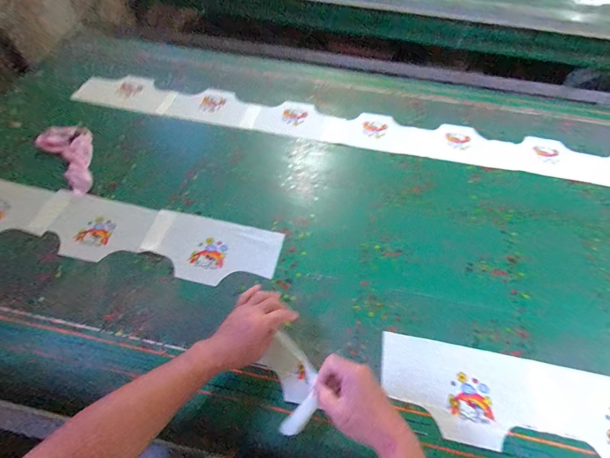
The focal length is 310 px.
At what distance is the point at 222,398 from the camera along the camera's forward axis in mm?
561

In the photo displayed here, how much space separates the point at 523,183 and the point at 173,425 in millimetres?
1010

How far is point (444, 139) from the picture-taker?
3.149ft

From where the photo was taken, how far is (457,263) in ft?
2.413

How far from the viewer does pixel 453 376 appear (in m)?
0.601

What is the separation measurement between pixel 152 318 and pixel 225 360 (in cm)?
23.1

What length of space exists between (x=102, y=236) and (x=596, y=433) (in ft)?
3.502

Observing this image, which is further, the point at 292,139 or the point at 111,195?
the point at 292,139

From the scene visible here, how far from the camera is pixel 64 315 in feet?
2.153

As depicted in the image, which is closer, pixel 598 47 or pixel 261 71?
pixel 261 71

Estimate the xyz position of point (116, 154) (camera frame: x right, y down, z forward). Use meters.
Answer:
(-0.518, -0.204, 0.857)

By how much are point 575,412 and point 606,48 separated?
1.689 meters

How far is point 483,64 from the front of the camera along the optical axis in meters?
1.557

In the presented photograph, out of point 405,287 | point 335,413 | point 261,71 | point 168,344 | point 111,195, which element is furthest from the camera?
point 261,71

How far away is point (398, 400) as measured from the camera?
561 mm

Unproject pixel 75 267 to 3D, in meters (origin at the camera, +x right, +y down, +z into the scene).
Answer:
(-0.524, 0.087, 0.711)

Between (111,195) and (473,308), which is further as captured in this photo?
(111,195)

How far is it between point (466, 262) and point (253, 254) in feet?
1.648

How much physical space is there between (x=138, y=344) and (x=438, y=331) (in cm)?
61.0

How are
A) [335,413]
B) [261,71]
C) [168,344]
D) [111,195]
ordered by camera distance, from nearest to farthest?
[335,413] → [168,344] → [111,195] → [261,71]

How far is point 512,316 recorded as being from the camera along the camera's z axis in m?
0.671

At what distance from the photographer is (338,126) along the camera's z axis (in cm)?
98.1

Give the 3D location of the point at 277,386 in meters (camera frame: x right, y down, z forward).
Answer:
(-0.051, 0.294, 0.583)
